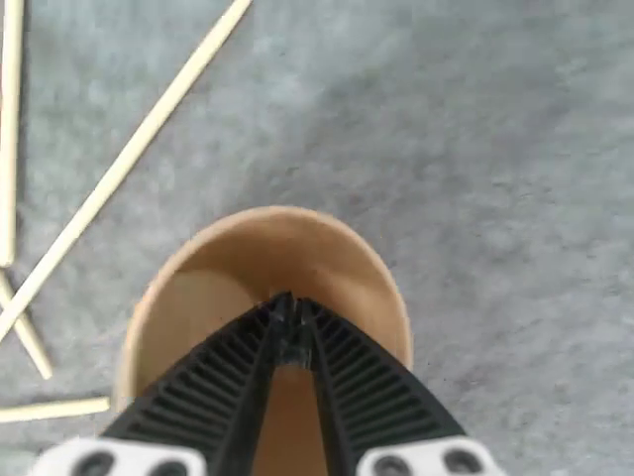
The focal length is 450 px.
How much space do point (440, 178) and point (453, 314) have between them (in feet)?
0.19

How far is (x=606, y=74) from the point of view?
0.18 m

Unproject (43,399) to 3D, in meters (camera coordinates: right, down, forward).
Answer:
(-0.128, 0.072, 0.201)

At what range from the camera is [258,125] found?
0.593 ft

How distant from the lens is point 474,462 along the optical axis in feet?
0.25

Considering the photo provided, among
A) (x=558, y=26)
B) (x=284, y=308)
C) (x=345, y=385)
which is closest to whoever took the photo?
(x=345, y=385)

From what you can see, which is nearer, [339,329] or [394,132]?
[339,329]

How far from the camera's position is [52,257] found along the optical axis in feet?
0.62

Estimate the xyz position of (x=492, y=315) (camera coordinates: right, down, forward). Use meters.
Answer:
(0.071, 0.033, 0.193)

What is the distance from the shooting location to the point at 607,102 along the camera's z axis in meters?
0.18

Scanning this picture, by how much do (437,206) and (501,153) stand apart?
3.3cm

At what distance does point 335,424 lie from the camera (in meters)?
0.09

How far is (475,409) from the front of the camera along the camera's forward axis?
7.95 inches

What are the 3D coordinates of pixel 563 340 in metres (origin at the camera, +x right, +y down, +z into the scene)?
(0.103, 0.044, 0.195)

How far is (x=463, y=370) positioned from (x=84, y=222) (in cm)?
17.4

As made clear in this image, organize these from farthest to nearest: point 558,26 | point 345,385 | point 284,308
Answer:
point 558,26, point 284,308, point 345,385

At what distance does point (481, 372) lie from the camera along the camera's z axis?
198 millimetres

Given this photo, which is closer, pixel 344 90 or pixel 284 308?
pixel 284 308

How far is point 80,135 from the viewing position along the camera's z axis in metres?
0.18

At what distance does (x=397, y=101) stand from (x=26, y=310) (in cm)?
18.1

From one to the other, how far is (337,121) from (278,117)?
24 millimetres

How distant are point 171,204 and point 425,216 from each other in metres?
0.10

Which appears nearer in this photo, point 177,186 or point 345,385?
point 345,385
